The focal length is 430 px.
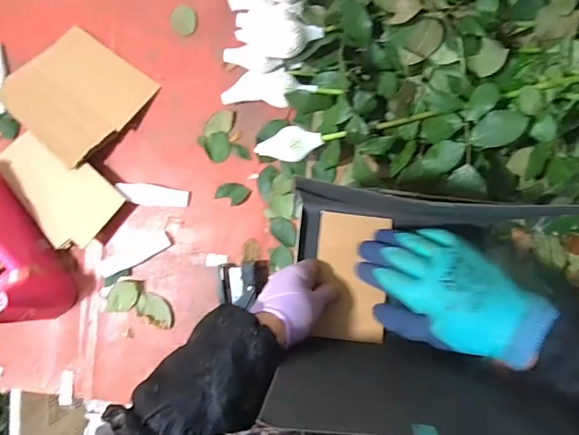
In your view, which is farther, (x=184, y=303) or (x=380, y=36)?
(x=184, y=303)

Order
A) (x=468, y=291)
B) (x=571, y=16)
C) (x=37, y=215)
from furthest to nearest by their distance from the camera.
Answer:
1. (x=37, y=215)
2. (x=571, y=16)
3. (x=468, y=291)

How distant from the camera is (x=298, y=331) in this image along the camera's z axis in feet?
1.314

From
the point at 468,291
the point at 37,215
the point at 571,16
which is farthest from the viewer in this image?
the point at 37,215

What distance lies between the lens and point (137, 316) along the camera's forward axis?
531 millimetres

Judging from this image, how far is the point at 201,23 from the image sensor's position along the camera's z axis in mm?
540

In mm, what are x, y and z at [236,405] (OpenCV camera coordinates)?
(-42, 149, 344)

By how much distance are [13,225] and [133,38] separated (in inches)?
10.51

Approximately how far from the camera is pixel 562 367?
13.12 inches

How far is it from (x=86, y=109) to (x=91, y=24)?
11.7 cm

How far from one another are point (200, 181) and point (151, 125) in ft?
0.308

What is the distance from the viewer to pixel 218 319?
39.3 cm

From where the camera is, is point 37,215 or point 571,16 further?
point 37,215

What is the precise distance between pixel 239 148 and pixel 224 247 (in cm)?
12.1

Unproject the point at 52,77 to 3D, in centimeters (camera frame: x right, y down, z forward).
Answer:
(-28.6, -16.8, 52.3)

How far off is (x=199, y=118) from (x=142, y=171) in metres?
0.097

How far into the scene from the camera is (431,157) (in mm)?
435

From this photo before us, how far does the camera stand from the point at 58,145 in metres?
0.522

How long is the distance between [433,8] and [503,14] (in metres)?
0.082

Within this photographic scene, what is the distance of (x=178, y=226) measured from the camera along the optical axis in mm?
536

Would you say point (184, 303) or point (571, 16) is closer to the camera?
point (571, 16)

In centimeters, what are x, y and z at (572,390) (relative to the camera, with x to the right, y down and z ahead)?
(21.4, 13.0, 32.8)

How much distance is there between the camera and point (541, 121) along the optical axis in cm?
40.1
